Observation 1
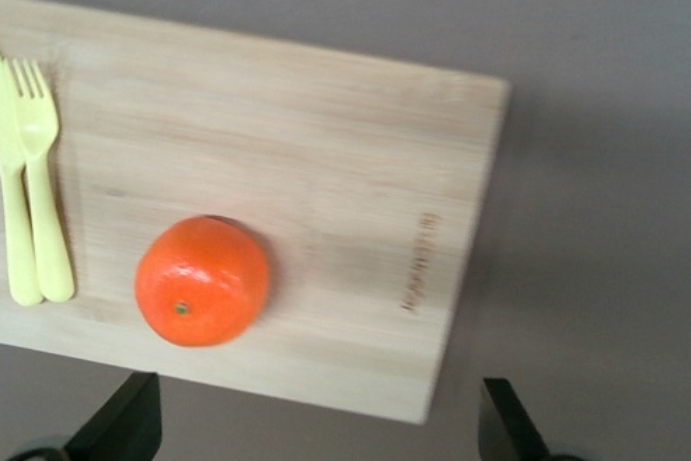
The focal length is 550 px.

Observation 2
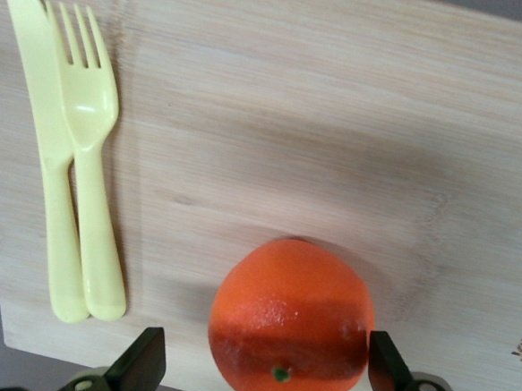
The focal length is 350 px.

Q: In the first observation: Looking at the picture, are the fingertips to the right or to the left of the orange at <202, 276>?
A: right
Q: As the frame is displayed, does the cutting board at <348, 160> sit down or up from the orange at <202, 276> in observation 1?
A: up
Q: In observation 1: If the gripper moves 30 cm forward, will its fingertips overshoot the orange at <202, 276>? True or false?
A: true
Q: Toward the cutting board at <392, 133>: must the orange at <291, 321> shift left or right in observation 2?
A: right
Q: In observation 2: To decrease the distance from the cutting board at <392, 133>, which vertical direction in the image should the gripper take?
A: up
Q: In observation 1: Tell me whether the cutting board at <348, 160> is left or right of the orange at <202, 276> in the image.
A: right
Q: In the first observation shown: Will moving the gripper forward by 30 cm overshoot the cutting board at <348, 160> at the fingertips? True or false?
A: true
